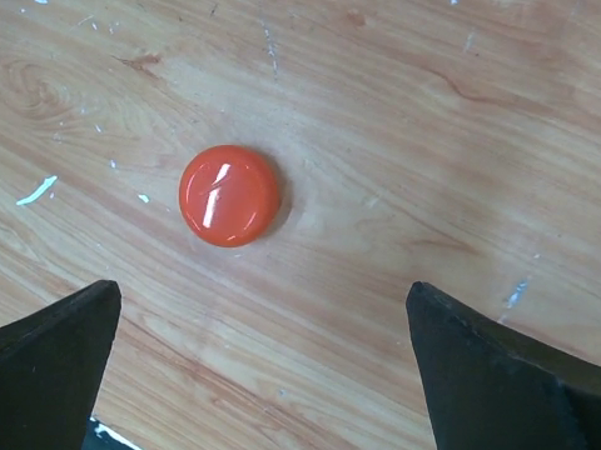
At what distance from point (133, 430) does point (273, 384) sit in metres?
0.095

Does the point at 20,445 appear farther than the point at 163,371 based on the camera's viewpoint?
No

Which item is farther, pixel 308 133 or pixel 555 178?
pixel 308 133

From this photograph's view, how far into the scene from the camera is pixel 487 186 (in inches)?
8.60

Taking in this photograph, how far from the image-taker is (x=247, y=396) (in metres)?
0.258

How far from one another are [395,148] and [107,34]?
0.539 ft

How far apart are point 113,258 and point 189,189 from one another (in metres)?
0.075

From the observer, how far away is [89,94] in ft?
0.864

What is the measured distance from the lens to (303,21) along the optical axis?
231mm

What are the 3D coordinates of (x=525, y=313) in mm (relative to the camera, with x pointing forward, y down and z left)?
(220, 40, -100)

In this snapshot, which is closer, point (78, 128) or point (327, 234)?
point (327, 234)

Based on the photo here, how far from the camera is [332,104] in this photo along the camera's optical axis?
0.760 ft

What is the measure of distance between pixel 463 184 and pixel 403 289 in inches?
2.19

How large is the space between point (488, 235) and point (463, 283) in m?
0.024

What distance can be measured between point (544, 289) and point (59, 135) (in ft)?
0.860

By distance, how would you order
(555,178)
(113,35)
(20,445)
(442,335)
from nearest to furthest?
1. (20,445)
2. (442,335)
3. (555,178)
4. (113,35)

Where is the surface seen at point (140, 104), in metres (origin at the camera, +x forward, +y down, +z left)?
(0.256, -0.064, 0.085)

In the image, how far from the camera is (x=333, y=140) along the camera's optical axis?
0.233 meters

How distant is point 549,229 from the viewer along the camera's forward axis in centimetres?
21.4

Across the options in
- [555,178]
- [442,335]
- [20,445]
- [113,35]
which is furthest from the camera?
[113,35]

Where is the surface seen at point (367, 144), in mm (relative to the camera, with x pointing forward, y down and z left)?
(230, -38, -31)

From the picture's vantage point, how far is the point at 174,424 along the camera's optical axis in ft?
0.890

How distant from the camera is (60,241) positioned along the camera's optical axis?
10.95 inches
